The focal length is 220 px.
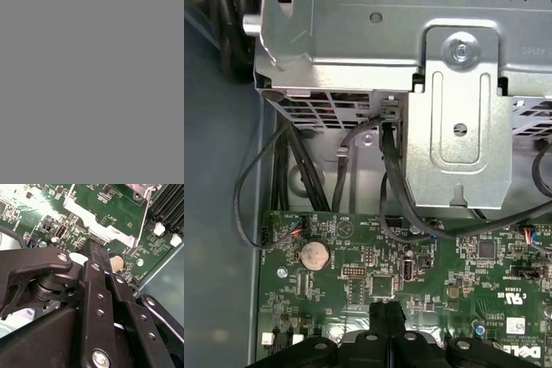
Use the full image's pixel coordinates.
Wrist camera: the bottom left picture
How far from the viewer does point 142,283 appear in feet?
0.802

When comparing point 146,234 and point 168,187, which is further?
point 146,234

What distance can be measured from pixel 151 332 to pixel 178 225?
0.148 metres

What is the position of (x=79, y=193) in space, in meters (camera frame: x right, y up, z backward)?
(-0.011, 0.072, -0.190)

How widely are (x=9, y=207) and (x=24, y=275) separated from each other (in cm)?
12.6

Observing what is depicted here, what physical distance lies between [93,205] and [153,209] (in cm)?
5.4

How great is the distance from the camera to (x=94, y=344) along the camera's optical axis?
67 millimetres

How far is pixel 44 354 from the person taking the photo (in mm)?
63

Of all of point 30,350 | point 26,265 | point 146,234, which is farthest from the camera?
point 146,234

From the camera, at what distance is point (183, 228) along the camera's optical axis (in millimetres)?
212

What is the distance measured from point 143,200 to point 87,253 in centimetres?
8.7

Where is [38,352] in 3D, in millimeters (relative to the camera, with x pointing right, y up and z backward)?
(-15, -22, -63)

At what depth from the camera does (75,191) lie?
189 mm

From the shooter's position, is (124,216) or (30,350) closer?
(30,350)

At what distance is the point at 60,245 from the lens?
21.8cm

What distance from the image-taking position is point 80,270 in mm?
125

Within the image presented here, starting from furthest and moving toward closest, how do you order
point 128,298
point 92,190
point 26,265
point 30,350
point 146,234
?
1. point 146,234
2. point 92,190
3. point 128,298
4. point 26,265
5. point 30,350

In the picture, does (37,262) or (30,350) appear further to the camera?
(37,262)

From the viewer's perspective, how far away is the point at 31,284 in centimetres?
11.2

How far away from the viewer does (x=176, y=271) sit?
0.693 feet

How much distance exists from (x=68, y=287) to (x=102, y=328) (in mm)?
47

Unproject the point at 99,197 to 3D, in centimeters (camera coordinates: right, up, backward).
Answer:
(0.7, 6.9, -19.3)

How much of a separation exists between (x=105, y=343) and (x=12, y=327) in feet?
0.374
